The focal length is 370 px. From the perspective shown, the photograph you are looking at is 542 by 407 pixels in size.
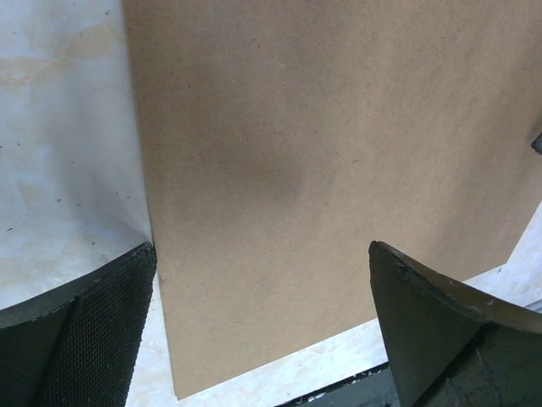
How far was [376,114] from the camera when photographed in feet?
0.548

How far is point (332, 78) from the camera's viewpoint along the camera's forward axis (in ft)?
0.479

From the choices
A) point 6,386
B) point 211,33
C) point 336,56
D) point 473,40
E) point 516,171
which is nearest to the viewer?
point 6,386

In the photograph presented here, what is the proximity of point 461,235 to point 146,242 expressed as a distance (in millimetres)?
228

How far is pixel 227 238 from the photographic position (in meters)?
0.165

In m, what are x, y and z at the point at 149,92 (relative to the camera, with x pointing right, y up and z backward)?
(-0.039, 0.036, -0.117)

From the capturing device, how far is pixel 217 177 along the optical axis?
146mm

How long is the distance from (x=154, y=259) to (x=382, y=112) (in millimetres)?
118

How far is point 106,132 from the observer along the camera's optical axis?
0.117 m

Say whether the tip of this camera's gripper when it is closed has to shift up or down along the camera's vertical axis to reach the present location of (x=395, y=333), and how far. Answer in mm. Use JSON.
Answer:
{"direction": "down", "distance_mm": 23}

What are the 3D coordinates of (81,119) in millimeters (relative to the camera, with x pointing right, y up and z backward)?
(-59, 26, -111)

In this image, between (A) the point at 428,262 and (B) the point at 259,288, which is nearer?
(B) the point at 259,288

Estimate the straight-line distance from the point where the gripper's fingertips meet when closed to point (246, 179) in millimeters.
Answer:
30

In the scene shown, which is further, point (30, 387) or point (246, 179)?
point (246, 179)

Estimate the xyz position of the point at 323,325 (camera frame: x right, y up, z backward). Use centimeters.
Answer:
(3.5, -8.2, -24.7)

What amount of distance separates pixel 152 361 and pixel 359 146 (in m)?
0.151

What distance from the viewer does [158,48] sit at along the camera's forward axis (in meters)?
0.111

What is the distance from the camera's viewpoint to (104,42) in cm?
10.4

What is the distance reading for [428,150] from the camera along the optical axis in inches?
7.83

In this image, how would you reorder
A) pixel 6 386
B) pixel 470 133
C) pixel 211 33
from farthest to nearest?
pixel 470 133, pixel 211 33, pixel 6 386

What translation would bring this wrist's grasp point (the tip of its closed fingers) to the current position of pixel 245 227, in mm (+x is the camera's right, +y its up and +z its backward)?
(-8, 8, -18)

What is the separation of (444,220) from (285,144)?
149mm

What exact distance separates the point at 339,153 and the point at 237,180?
0.050 metres

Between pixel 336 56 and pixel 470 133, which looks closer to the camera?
pixel 336 56

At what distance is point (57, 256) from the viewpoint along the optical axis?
0.132 meters

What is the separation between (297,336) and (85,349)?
17.2cm

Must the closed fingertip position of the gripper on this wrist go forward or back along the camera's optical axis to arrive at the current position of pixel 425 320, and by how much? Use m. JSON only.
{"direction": "back", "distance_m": 0.051}
